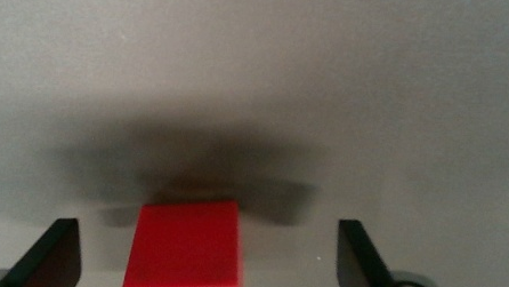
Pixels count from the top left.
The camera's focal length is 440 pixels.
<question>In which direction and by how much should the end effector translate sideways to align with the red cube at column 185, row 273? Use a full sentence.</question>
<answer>The left/right gap between the gripper fingers and the red cube at column 185, row 273 measures 0.004 m to the left.</answer>
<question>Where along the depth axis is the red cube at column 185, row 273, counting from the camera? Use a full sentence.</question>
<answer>The depth of the red cube at column 185, row 273 is 0.126 m.</answer>
